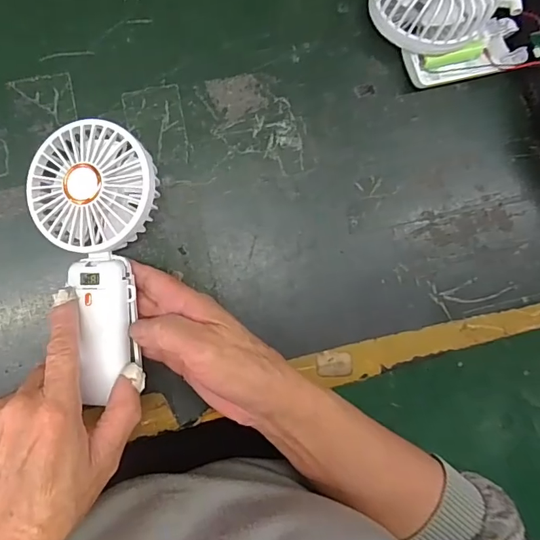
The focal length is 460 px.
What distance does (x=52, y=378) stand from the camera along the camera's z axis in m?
0.24

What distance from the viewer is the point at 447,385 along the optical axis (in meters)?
1.19

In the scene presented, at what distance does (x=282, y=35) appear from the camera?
0.37m

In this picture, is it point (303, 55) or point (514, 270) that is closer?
point (303, 55)

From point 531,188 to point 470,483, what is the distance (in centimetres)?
24.0

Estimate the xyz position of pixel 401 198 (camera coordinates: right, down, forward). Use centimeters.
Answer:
(10.0, -6.0, 39.7)

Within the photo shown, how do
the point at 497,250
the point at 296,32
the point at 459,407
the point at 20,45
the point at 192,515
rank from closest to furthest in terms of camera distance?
the point at 192,515
the point at 20,45
the point at 296,32
the point at 497,250
the point at 459,407

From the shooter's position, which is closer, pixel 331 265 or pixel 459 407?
pixel 331 265

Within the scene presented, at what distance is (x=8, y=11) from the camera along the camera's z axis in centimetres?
30.8

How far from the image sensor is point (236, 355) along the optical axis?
0.27 meters

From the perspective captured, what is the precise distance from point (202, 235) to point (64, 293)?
11.7 centimetres

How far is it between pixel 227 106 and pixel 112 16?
11.6cm

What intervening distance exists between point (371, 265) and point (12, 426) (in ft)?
0.93

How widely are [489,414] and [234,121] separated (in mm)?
1083

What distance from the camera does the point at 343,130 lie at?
0.38 meters

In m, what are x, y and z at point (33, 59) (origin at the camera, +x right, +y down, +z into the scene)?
(-0.183, -0.164, 0.314)

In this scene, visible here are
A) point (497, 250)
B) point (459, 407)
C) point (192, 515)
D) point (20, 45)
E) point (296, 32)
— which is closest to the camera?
point (192, 515)

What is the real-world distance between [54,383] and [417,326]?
27.8 centimetres

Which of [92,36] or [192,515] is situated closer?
[192,515]

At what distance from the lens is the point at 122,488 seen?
29.5 centimetres

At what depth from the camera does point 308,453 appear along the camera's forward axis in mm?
308

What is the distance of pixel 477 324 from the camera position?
408 mm

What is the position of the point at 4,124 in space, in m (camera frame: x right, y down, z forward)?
(-0.201, -0.111, 0.307)
